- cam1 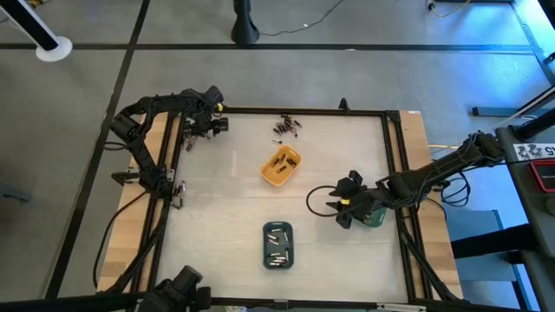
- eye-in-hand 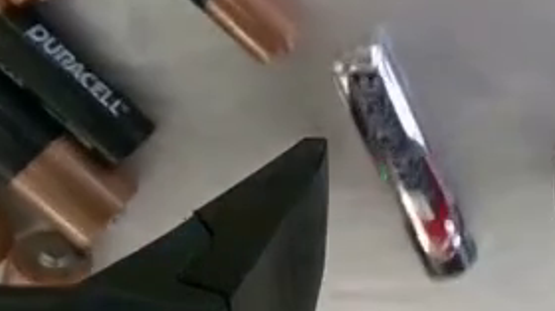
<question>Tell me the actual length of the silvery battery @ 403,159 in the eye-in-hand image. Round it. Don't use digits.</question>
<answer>four centimetres</answer>
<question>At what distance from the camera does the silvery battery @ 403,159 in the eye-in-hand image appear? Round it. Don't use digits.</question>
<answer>eleven centimetres</answer>
